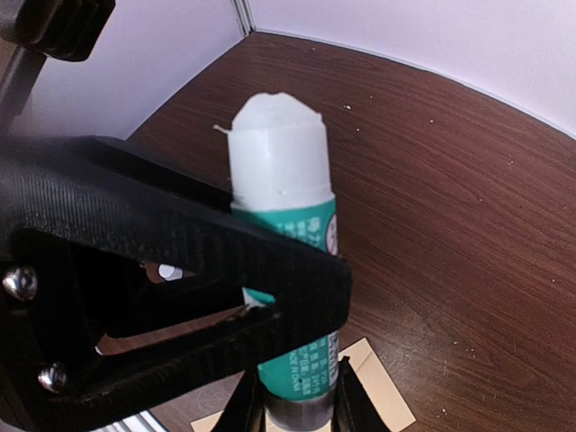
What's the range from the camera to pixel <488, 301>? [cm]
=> 29.3 cm
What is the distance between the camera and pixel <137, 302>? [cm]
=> 9.2 cm
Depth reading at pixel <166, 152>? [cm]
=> 49.7 cm
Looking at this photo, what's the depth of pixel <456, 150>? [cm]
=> 40.1 cm
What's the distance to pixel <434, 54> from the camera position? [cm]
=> 49.0 cm
